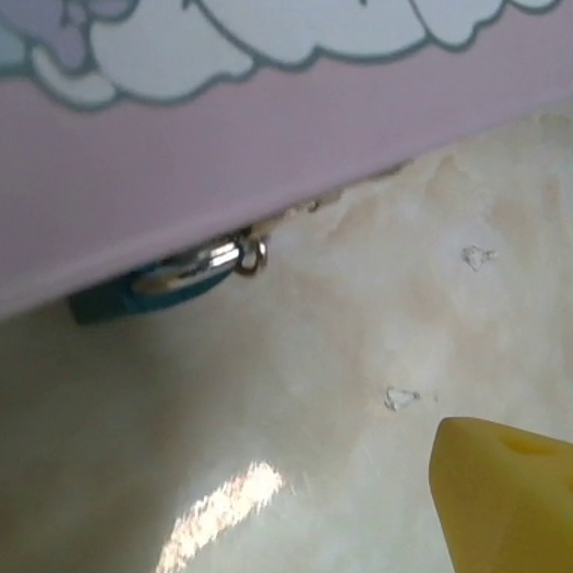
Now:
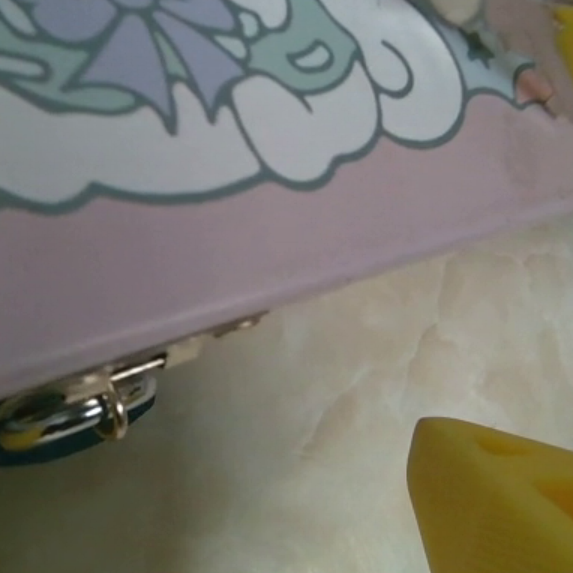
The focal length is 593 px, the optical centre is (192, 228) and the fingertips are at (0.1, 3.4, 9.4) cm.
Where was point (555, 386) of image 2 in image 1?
[553, 228]
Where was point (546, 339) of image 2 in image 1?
[550, 189]
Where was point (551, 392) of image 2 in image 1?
[548, 233]
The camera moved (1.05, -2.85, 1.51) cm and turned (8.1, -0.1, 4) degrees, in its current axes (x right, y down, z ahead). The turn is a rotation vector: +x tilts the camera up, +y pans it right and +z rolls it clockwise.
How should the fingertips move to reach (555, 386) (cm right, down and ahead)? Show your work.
Match in image 1: (553, 228)
Lens distortion: small
With the camera's turn undone = (553, 228) rotated by (-8.1, 0.1, -4) degrees = (559, 287)
Shift in y = 287 − 386 = -99 px
Pixels from centre = 287 − 228 = 59 px
Depth = (focal length × move down − pixels from centre × move ahead) / shift = (593 × (-2.85) − 59 × 1.51) / (-99) = (-1690.05 − 89.09) / (-99) = -1779.14 / (-99) = 18.0 cm
Right of the camera ≈ 11.2 cm
Down from the camera ≈ 4.9 cm
From the fingertips = (right, down, depth) − fingertips = (11.2, 4.9, 18.0) − (0.1, 3.4, 9.4) = (11.1, 1.5, 8.6) cm
Would closing now pinch that exact spot? no
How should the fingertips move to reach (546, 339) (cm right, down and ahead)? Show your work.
Match in image 1: (550, 189)
Lens distortion: small
With the camera's turn undone = (550, 189) rotated by (-8.1, 0.1, -4) degrees = (550, 248)
Shift in y = 248 − 339 = -91 px
Pixels from centre = 248 − 228 = 20 px
Depth = (focal length × move down − pixels from centre × move ahead) / shift = (593 × (-2.85) − 20 × 1.51) / (-91) = (-1690.05 − 30.2) / (-91) = -1720.25 / (-91) = 18.9 cm
Right of the camera ≈ 11.5 cm
Down from the camera ≈ 3.6 cm
From the fingertips = (right, down, depth) − fingertips = (11.5, 3.6, 18.9) − (0.1, 3.4, 9.4) = (11.4, 0.2, 9.5) cm
Would closing now pinch that exact spot? no
